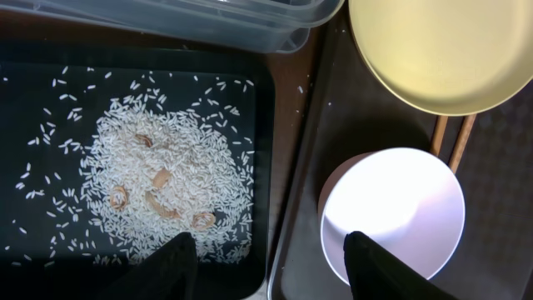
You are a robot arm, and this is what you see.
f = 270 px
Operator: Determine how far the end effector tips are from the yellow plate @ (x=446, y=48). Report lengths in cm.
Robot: about 24.7cm
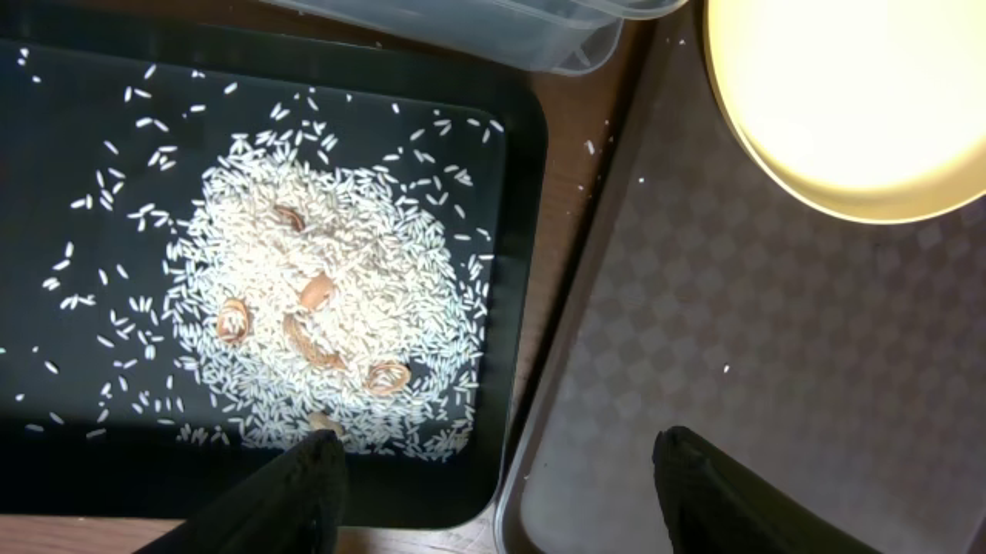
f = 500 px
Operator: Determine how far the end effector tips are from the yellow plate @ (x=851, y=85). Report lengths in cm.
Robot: about 24.8cm
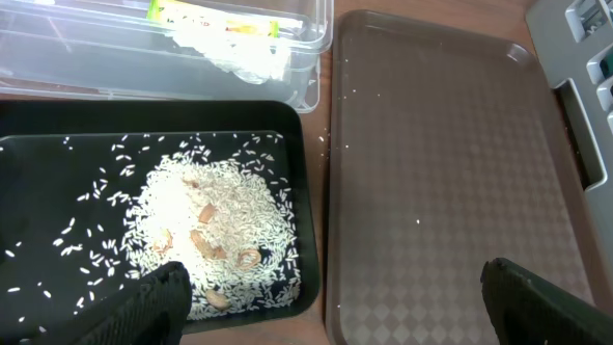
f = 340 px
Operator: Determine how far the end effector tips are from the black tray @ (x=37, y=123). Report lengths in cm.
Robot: about 32.4cm
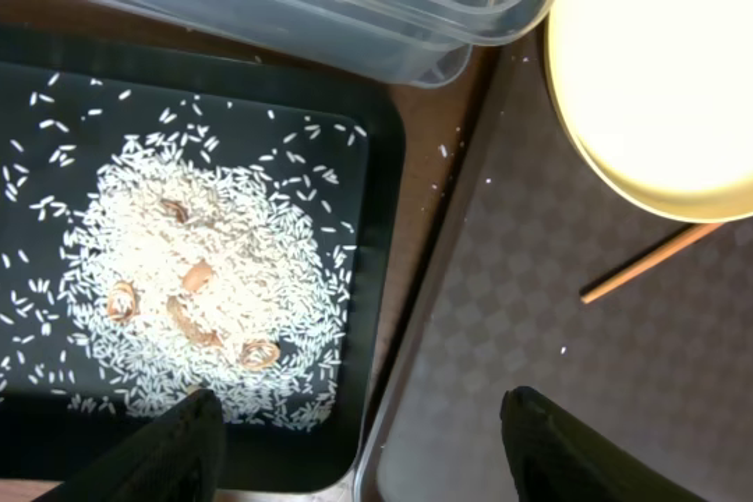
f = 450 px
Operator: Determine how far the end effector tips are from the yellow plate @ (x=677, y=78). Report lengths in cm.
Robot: about 25.1cm
